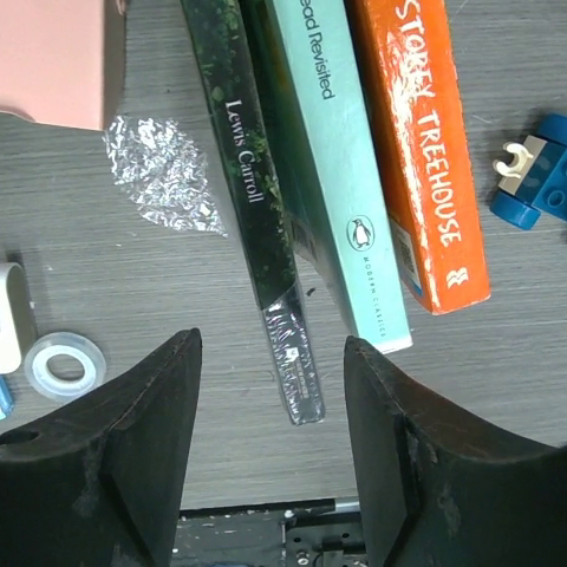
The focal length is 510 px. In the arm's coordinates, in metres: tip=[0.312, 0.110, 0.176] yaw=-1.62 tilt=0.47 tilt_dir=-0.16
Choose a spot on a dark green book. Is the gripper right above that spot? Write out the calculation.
Dark green book: pixel (295, 371)
Where the gripper would land: (267, 319)
Offset right in the image: about 0.009 m
Offset up in the image: about -0.021 m
Image right, in the arm's axes = (cos(yaw), sin(yaw)) = (cos(-1.62), sin(-1.62)) = (-0.049, -0.999)
Image up, in the arm's axes = (-sin(yaw), cos(yaw)) = (0.999, -0.049)
Move = offset right * image right + offset up * image up = 0.009 * (-0.049, -0.999) + (-0.021) * (0.999, -0.049) = (-0.021, -0.008) m
Goal = tip + move = (0.312, 0.110) + (-0.021, -0.008) = (0.291, 0.102) m
Length of the move = sqrt((-0.021)^2 + (-0.008)^2) = 0.022 m
Lined up (within 0.02 m)? 0.022 >= 0.02, so no
